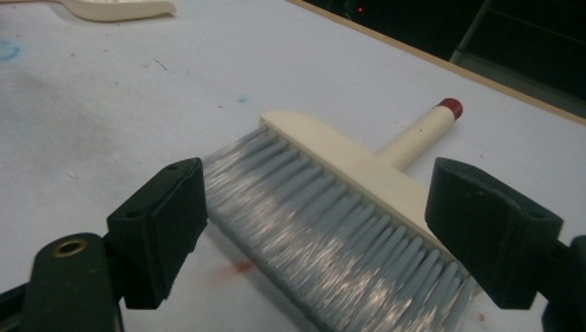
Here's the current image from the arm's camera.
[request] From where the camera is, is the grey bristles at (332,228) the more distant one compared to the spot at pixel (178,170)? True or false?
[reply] True.
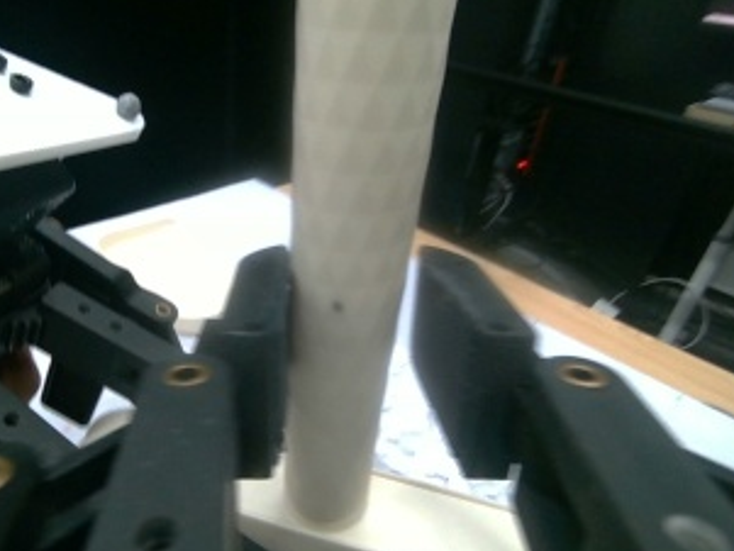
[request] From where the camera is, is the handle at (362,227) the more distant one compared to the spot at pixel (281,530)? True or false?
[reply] False.
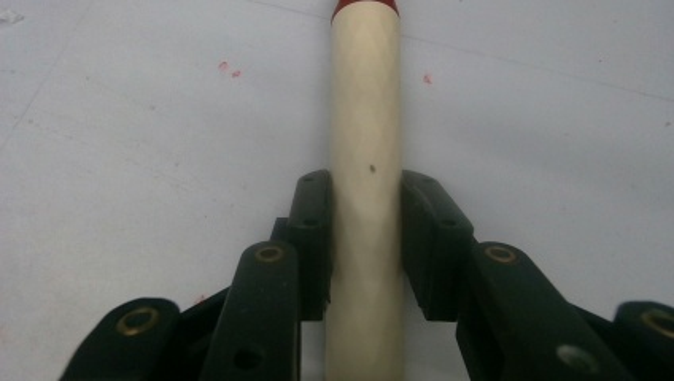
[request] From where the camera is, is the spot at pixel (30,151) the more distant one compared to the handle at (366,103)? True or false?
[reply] True.
